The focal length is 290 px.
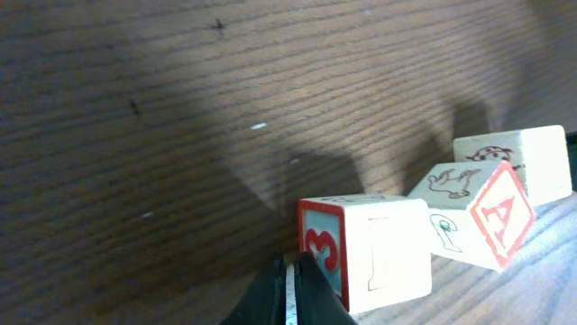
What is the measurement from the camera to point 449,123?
5.56 inches

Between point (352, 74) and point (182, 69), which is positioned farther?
point (352, 74)

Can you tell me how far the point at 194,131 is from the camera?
0.093 meters

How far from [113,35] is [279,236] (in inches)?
3.21

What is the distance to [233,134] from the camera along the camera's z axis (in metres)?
0.098

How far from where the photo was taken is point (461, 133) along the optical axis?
0.144 m

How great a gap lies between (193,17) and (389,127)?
8.7 cm

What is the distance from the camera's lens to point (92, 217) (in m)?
0.081

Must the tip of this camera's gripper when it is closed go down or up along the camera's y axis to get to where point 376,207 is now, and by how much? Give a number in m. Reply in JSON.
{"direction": "up", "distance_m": 0.022}

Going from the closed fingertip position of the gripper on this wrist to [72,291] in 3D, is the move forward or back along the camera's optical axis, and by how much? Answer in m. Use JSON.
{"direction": "back", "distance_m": 0.017}

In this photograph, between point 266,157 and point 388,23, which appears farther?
point 388,23

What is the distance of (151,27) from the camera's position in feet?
0.294

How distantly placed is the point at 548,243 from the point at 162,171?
0.695 feet

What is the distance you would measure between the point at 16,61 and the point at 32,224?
0.043 meters

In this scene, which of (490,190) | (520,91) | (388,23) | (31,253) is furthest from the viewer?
(520,91)

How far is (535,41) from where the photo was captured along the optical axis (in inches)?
6.95

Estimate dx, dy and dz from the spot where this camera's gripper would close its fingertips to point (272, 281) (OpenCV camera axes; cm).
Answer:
(-0.3, -0.5, -2.3)

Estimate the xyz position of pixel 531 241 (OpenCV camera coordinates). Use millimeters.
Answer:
(136, 44, 164)

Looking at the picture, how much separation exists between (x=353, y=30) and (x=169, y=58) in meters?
0.074

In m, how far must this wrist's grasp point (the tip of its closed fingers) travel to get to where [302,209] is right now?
0.019

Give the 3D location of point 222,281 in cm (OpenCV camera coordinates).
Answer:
(-2.2, 3.8, 9.4)

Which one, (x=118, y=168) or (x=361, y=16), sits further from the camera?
(x=361, y=16)

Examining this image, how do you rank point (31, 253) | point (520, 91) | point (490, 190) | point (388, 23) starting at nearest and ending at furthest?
point (31, 253)
point (490, 190)
point (388, 23)
point (520, 91)

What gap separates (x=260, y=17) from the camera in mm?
104

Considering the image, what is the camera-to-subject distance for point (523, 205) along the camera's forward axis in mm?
109

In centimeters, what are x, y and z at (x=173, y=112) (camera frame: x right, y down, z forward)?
(-3.6, -1.6, 9.1)

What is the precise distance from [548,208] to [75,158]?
0.767ft
